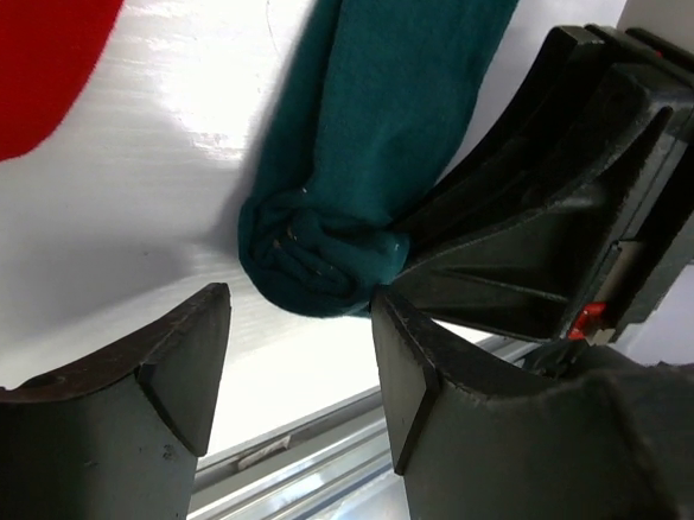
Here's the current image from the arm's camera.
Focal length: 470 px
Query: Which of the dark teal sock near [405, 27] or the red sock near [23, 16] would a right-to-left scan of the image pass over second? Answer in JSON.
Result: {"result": "the red sock"}
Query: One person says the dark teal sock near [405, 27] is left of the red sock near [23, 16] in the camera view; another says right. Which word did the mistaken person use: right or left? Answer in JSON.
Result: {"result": "left"}
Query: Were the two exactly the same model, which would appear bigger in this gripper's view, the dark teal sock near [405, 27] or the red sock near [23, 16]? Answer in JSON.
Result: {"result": "the red sock"}
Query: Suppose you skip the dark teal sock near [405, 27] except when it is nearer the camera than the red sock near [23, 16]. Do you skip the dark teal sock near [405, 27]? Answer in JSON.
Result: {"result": "yes"}
